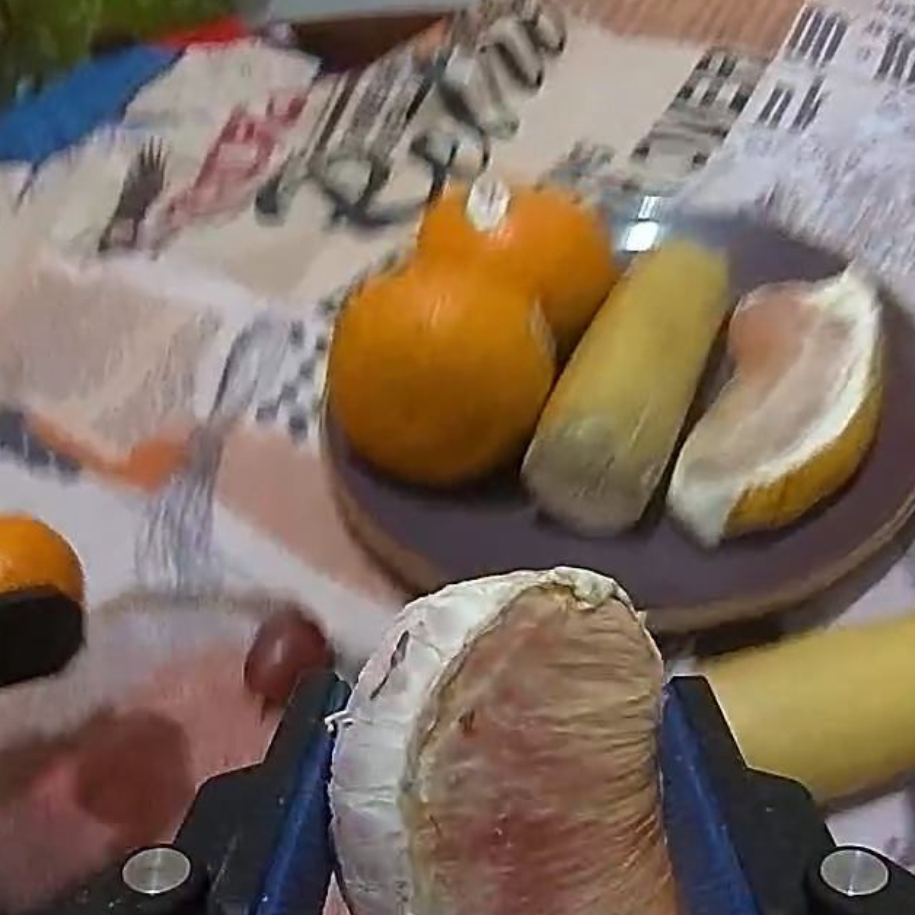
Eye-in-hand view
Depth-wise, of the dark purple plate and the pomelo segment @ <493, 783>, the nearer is the pomelo segment.
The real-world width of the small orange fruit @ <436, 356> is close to 6.0 cm.
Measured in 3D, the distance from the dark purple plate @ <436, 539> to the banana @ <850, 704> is 11.9 cm.
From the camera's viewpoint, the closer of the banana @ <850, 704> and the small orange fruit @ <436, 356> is the banana.
